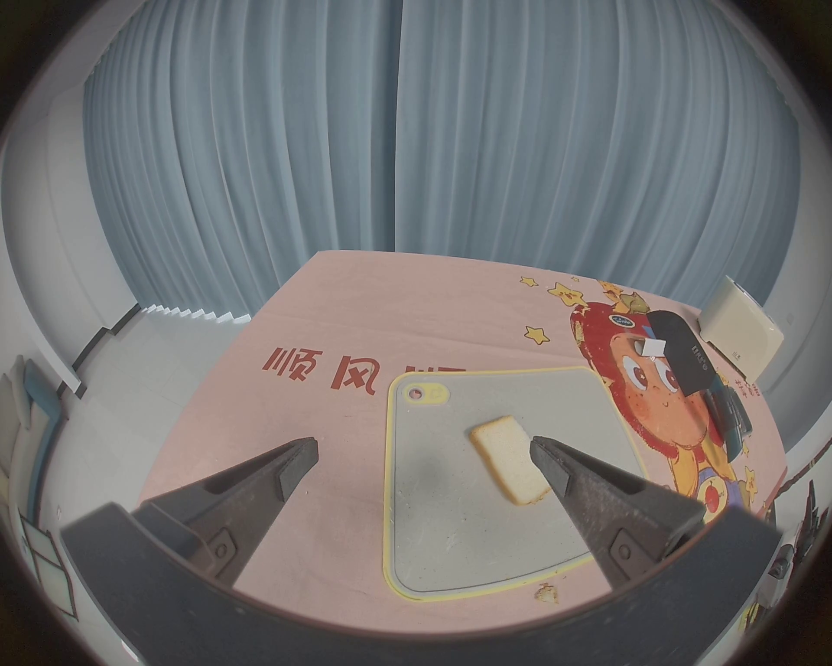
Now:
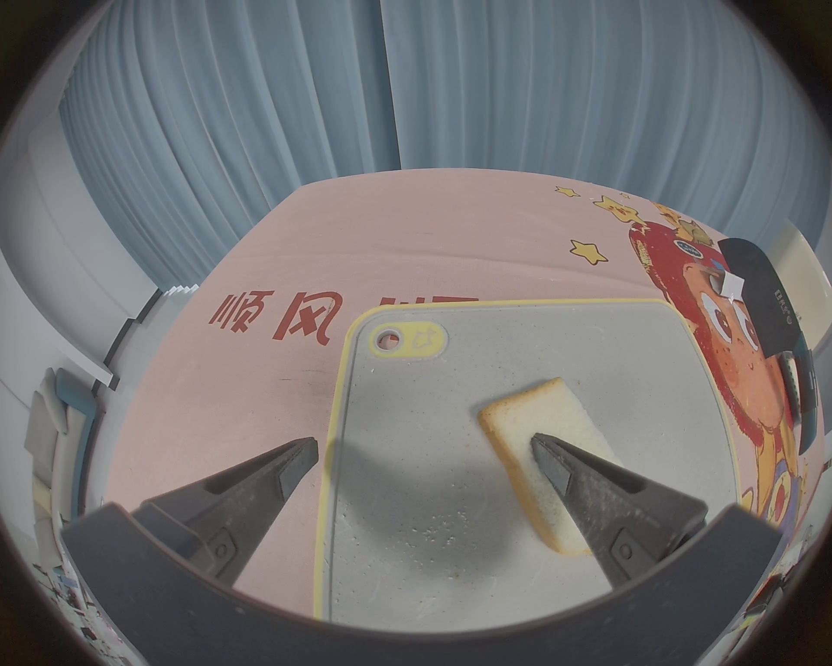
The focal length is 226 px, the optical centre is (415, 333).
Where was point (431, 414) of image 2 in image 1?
[443, 434]
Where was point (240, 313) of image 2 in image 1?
[295, 365]
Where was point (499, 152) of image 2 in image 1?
[478, 228]
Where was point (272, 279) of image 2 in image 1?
[317, 341]
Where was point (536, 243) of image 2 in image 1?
[502, 329]
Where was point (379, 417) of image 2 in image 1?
[415, 437]
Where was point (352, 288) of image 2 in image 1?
[385, 357]
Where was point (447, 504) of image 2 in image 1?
[456, 480]
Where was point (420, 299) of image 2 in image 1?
[430, 368]
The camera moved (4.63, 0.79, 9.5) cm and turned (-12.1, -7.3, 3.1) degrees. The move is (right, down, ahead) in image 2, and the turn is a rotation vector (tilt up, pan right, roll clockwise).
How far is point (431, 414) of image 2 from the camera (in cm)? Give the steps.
Match in image 1: (443, 434)
Lens distortion: small
Corrected for the turn = (443, 434) rotated by (12.1, 7.3, -3.1) degrees = (474, 380)
Disparity in x = 474 − 431 = 43 px
Pixels from centre = 474 − 415 = 59 px
Depth = (focal length × move right − pixels from centre × move ahead) / disparity = (226 × 4.63 − 59 × 9.5) / 43 = (1046.38 − 560.5) / 43 = 485.88 / 43 = 11.3 cm
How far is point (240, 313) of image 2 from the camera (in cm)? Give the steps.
Match in image 1: (295, 365)
Lens distortion: too large to triangulate
Estimated depth ≈ 16.8 cm
